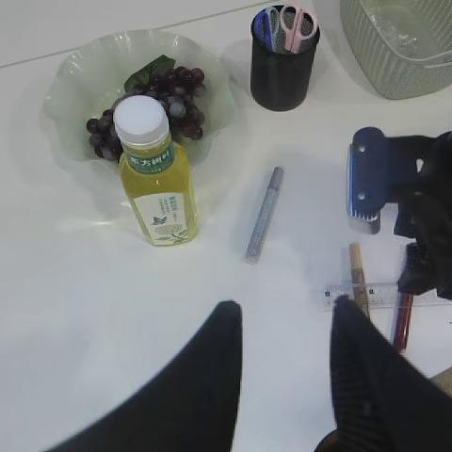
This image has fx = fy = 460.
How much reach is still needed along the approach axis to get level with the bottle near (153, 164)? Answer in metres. 0.276 metres
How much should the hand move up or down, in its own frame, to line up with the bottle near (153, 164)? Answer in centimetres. 3.1 centimetres down
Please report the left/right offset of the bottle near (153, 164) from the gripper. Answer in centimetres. 11.0 centimetres to the left
